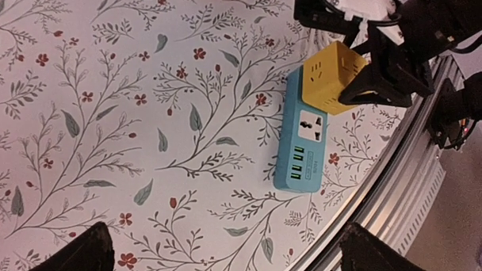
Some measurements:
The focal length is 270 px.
Which sideways direction, left or right, would not bring the gripper nearer to the yellow cube at column 331, row 68 as the camera sees it?
=> Left.
Pushing a blind up over this picture from the bottom, which disappears first: the blue charger or the yellow cube at column 331, row 68?
=> The blue charger.
